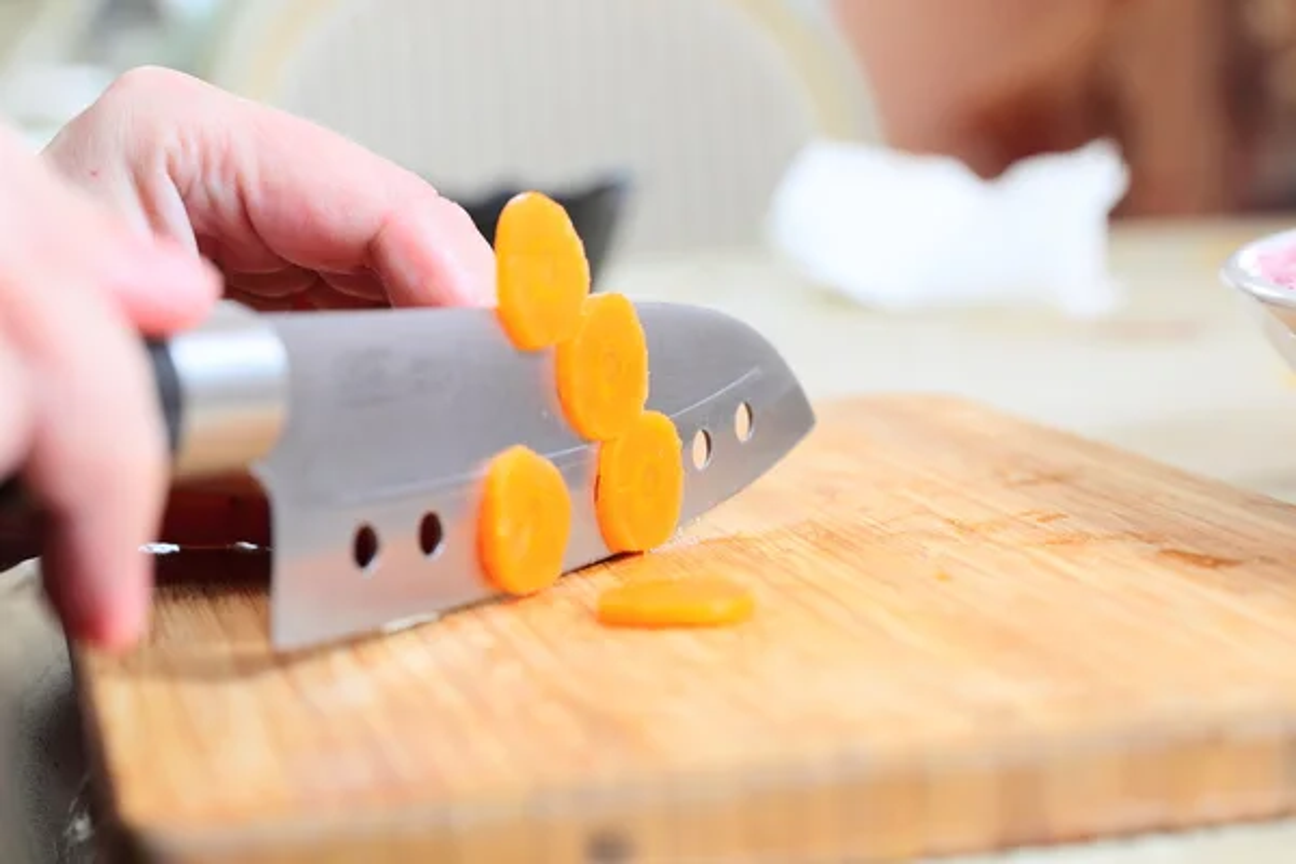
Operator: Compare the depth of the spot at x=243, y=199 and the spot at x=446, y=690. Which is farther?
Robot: the spot at x=243, y=199
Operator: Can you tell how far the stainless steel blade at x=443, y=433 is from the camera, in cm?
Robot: 42.1 centimetres
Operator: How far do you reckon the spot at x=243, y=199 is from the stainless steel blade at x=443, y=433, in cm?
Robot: 10.0 centimetres
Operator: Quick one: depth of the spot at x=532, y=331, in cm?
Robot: 43.6 centimetres
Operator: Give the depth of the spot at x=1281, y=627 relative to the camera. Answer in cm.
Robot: 40.5 centimetres
